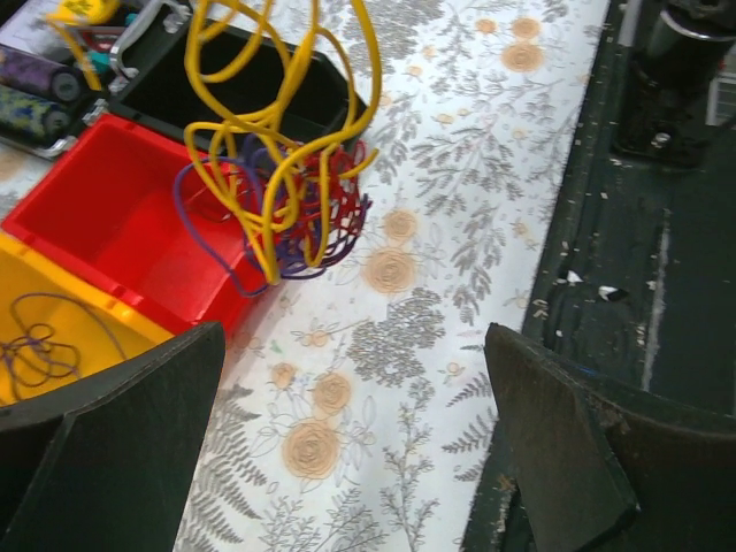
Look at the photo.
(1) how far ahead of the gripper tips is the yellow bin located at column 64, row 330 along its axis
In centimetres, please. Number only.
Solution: 12.0
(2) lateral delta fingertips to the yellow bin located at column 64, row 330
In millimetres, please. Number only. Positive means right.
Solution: -242
